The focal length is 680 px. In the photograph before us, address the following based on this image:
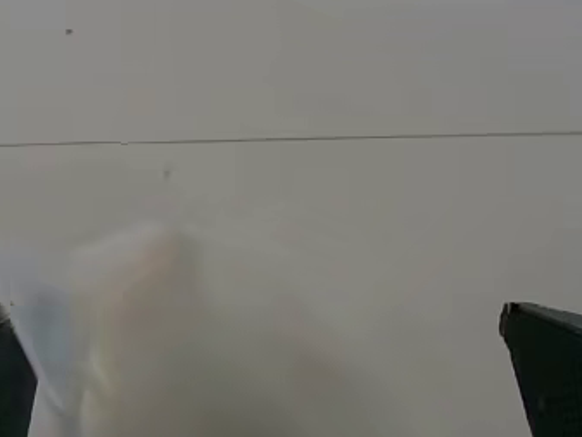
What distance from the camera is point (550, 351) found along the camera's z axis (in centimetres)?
9.1

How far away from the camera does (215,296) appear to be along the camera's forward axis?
15.2cm

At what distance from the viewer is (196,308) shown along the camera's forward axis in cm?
14.8

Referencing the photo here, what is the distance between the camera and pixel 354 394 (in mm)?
129

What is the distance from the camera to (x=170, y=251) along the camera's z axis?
0.161m

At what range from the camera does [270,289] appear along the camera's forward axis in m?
0.156

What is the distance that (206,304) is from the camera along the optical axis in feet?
0.489

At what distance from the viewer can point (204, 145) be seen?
19.5 cm
